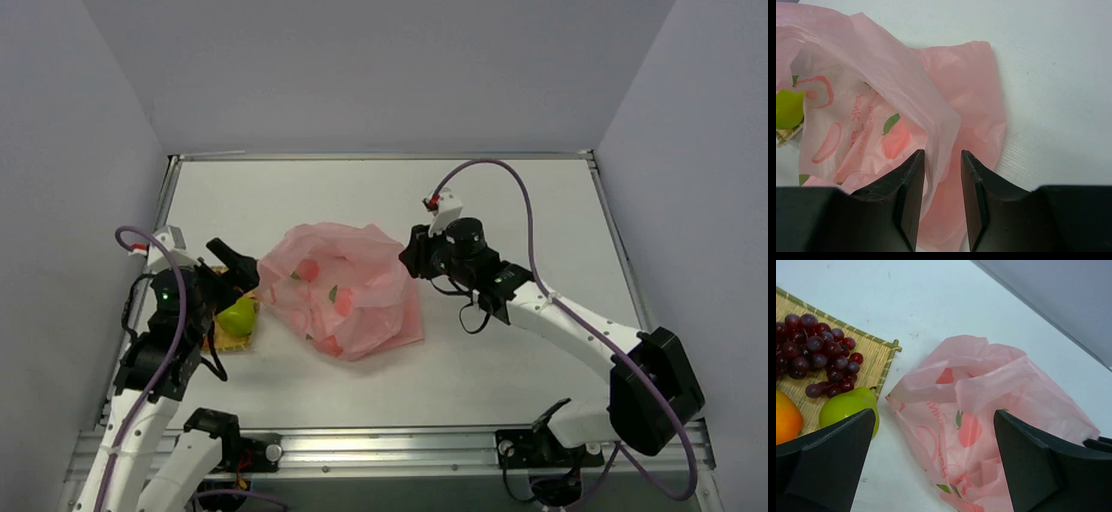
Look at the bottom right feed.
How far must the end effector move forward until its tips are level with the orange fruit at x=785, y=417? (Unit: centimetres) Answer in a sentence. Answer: The axial distance from the jaws to the orange fruit at x=785, y=417 is 4.1 centimetres.
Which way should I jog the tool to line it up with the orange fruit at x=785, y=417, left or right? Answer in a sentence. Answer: To center on the orange fruit at x=785, y=417, the arm must translate left.
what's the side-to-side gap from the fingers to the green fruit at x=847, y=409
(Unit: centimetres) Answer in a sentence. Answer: Taken left-right from the claw, the green fruit at x=847, y=409 is located 11.4 centimetres left.
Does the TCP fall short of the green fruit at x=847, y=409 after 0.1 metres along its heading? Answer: no
